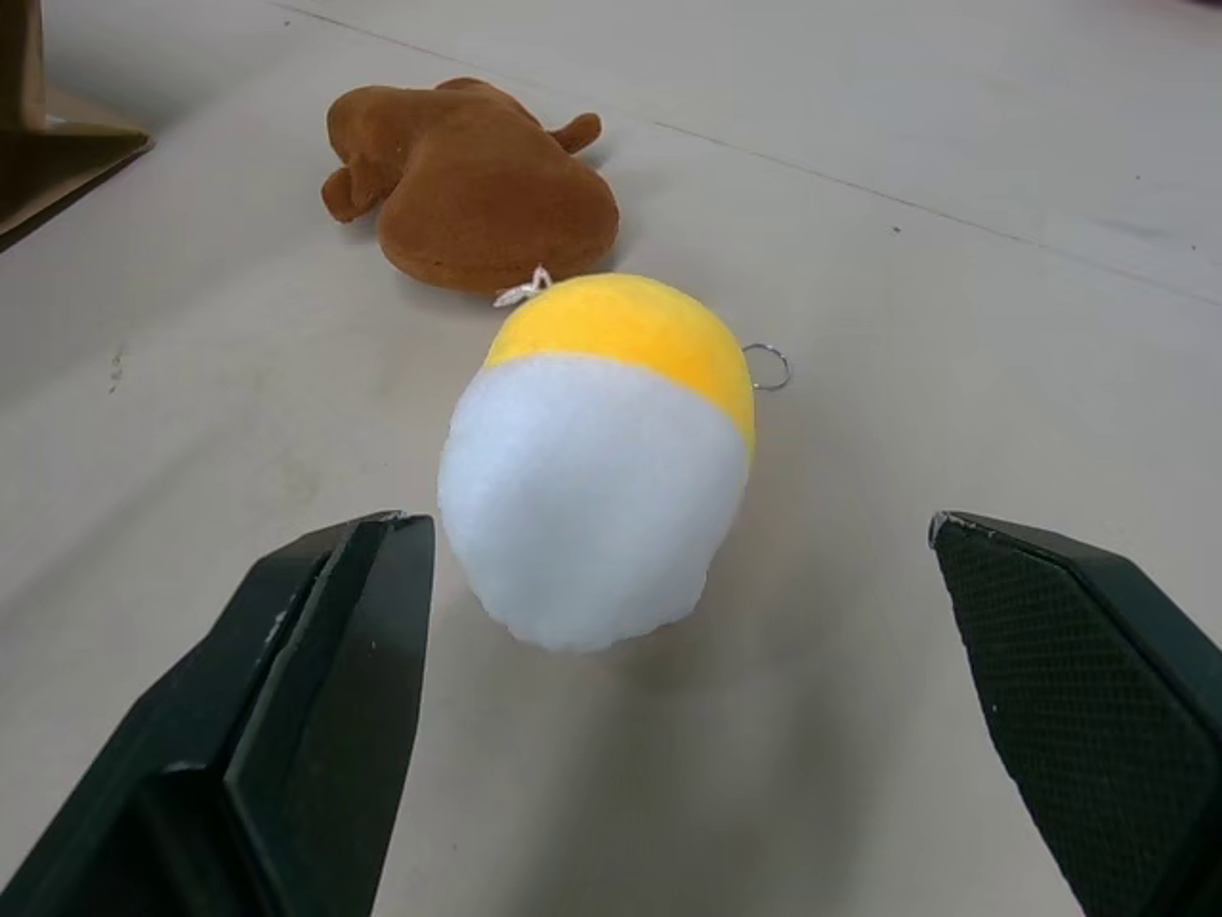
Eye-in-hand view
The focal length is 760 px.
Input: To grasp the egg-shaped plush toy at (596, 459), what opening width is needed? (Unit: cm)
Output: 6 cm
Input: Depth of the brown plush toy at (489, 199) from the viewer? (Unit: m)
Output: 0.21 m
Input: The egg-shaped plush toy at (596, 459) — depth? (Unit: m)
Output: 0.13 m
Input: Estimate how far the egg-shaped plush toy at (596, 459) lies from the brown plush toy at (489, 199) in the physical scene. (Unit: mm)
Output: 107 mm
